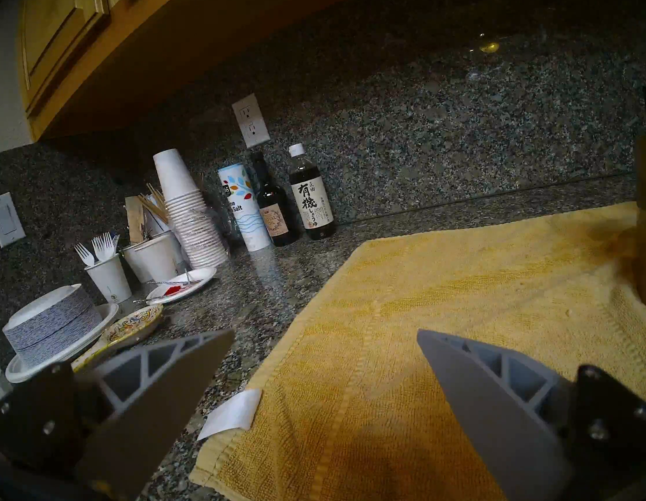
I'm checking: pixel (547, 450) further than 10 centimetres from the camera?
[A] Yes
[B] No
[B]
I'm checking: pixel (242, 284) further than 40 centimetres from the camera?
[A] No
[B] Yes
[B]
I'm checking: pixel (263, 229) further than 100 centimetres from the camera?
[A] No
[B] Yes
[A]
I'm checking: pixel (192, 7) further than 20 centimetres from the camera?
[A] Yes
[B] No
[A]
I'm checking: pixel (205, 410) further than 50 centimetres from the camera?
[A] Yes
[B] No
[B]
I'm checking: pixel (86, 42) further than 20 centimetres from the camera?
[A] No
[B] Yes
[B]
